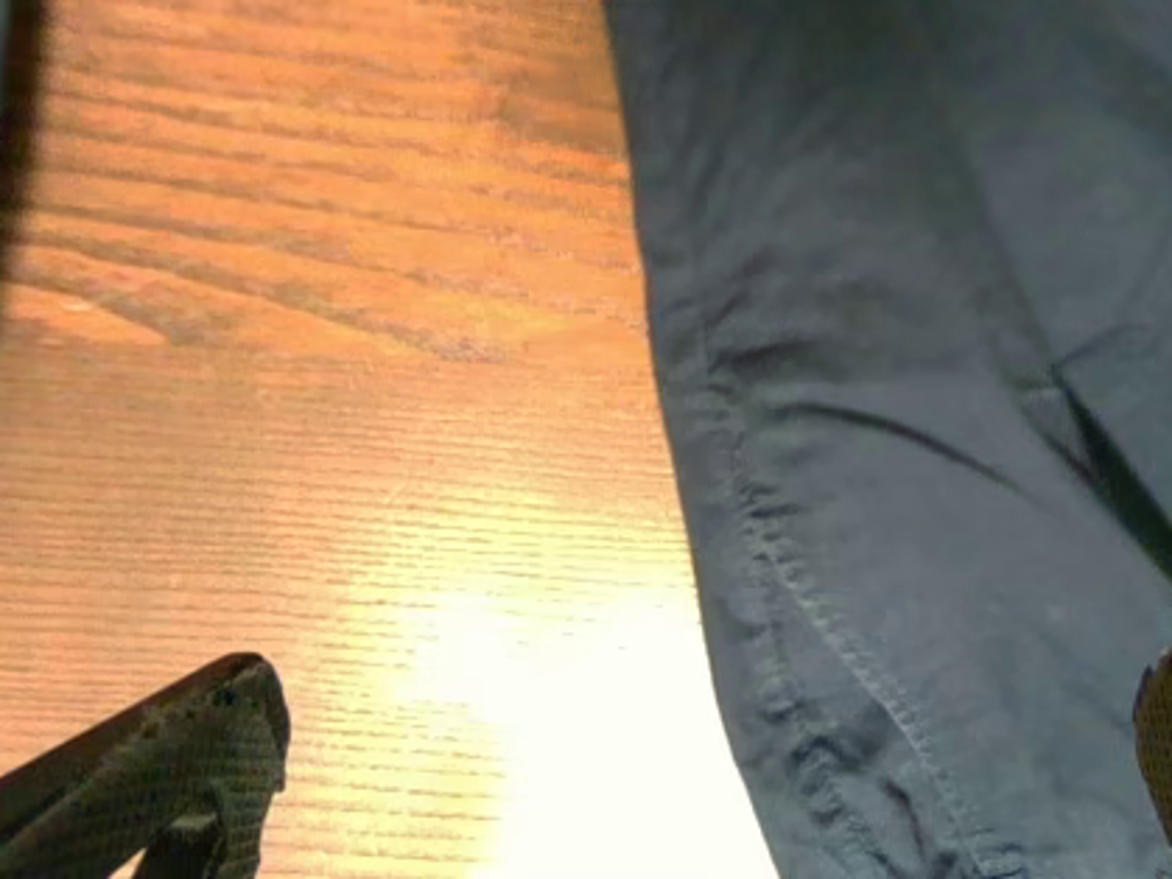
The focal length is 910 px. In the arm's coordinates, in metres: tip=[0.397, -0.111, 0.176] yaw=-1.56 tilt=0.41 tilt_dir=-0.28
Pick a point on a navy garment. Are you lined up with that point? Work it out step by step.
Navy garment: at (1120, 194)
Where the gripper would land: (637, 445)
Offset right in the picture ≈ 0.152 m
Offset up in the picture ≈ 0.080 m
Picture right, in the arm's axes = (cos(yaw), sin(yaw)) = (cos(-1.56), sin(-1.56)) = (0.011, -1.000)
Picture up, in the arm's axes = (-sin(yaw), cos(yaw)) = (1.000, 0.011)
Move = offset right × picture right + offset up × picture up = 0.152 × (0.011, -1.000) + 0.080 × (1.000, 0.011) = (0.082, -0.151) m
Goal = tip + move = (0.397, -0.111) + (0.082, -0.151) = (0.479, -0.262) m
Length of the move = √(0.082² + (-0.151)²) = 0.172 m
Lined up (within 0.02 m)? 0.172 ≥ 0.02, so no
